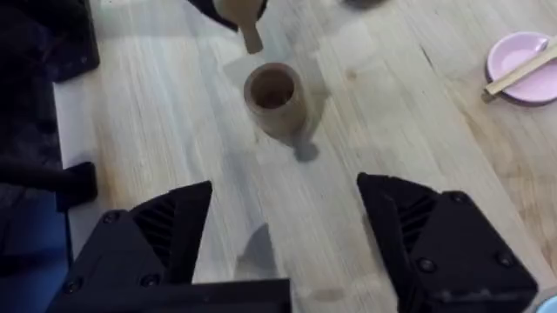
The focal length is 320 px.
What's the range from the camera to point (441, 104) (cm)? 33.7 centimetres
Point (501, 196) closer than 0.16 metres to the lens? no
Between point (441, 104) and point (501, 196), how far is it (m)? 0.107 metres
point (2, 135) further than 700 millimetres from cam yes
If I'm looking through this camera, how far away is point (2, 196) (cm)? 136.7 centimetres
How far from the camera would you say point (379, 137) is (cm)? 33.8 centimetres
